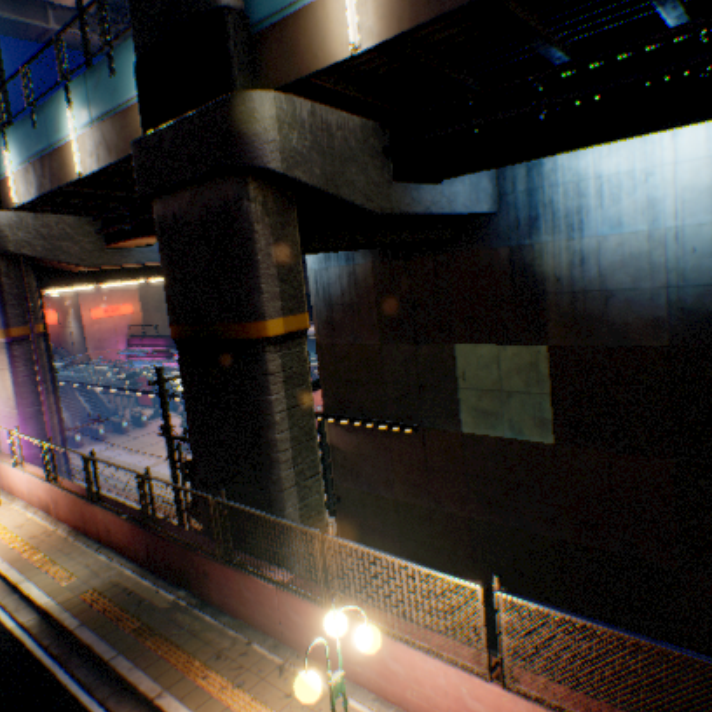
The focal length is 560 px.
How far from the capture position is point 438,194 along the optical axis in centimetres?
1449

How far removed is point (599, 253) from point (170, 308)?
37.4 ft

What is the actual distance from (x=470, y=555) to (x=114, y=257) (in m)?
17.7

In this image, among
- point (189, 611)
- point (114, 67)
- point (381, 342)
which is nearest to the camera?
point (189, 611)

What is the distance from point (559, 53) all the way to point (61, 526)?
1546cm

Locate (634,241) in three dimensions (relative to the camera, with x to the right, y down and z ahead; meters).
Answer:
(7.09, -3.00, 15.21)

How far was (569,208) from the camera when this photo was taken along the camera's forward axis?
16.0 metres

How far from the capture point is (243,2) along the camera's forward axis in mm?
10096

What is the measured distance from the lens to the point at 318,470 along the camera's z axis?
12.1 metres

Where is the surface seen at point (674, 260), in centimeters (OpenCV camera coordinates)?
(782, -242, 1478)

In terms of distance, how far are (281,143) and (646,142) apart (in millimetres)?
9755

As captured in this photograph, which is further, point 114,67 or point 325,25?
point 114,67

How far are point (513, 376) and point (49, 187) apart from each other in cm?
1564

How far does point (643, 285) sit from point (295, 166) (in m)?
9.97

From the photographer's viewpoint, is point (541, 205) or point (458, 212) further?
point (541, 205)

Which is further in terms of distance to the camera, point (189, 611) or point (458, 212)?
point (458, 212)

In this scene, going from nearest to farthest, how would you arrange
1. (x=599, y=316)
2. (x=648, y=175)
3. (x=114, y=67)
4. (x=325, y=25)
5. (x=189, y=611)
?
(x=325, y=25)
(x=189, y=611)
(x=114, y=67)
(x=648, y=175)
(x=599, y=316)

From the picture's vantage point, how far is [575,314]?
16.5 metres

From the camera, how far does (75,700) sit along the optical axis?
8.44 meters

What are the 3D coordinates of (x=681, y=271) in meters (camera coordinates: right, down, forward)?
(7.96, -2.15, 14.74)

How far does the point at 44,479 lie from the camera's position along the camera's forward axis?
14671 mm

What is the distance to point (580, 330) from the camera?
54.1ft

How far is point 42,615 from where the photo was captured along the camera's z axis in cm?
1066
